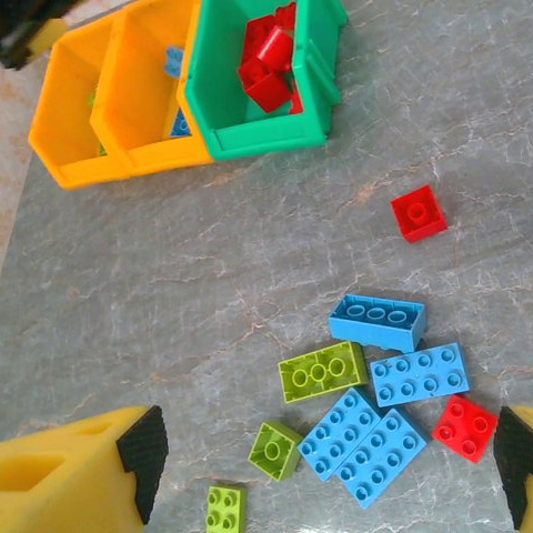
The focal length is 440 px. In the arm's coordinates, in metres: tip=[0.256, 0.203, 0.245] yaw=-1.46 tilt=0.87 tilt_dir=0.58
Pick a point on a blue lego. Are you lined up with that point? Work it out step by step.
Blue lego: at (391, 324)
Spot straight below the gripper: (487, 404)
Error right in the image ≈ -0.057 m
Error up in the image ≈ 0.054 m
Image right, in the arm's axes = (cos(yaw), sin(yaw)) = (cos(-1.46), sin(-1.46)) = (0.111, -0.994)
Image up, in the arm's axes = (-sin(yaw), cos(yaw)) = (0.994, 0.111)
Move = error right × image right + error up × image up = -0.057 × (0.111, -0.994) + 0.054 × (0.994, 0.111) = (0.047, 0.063) m
Goal = tip + move = (0.256, 0.203) + (0.047, 0.063) = (0.303, 0.266) m
Distance to move = √(0.047² + 0.063²) = 0.079 m
Lined up (within 0.02 m)? 0.079 ≥ 0.02, so no
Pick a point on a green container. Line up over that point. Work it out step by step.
Green container: at (238, 130)
Spot straight below the gripper: (487, 404)
Error right in the image ≈ -0.185 m
Error up in the image ≈ 0.235 m
Image right, in the arm's axes = (cos(yaw), sin(yaw)) = (cos(-1.46), sin(-1.46)) = (0.111, -0.994)
Image up, in the arm's axes = (-sin(yaw), cos(yaw)) = (0.994, 0.111)
Move = error right × image right + error up × image up = -0.185 × (0.111, -0.994) + 0.235 × (0.994, 0.111) = (0.213, 0.210) m
Goal = tip + move = (0.256, 0.203) + (0.213, 0.210) = (0.469, 0.413) m
Distance to move = √(0.213² + 0.210²) = 0.299 m
Lined up to begin with (within 0.02 m)? 0.299 ≥ 0.02, so no
